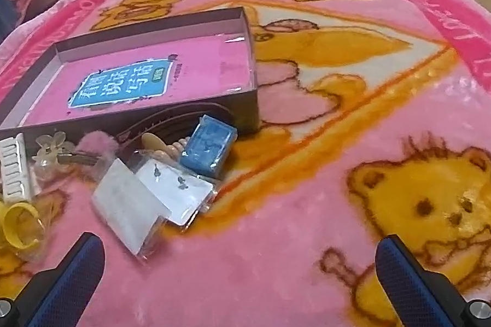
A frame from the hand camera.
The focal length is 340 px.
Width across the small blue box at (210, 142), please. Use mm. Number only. 31
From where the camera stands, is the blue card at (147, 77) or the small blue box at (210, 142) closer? small blue box
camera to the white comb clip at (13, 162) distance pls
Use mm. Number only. 251
